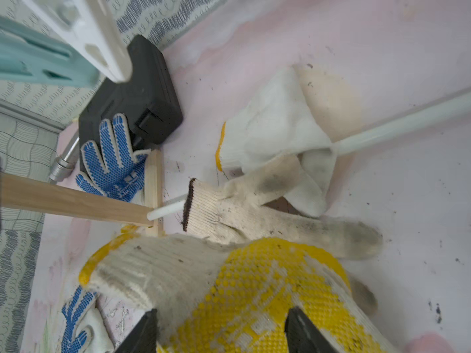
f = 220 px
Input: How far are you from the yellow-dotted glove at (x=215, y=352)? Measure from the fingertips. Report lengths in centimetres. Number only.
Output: 1.6
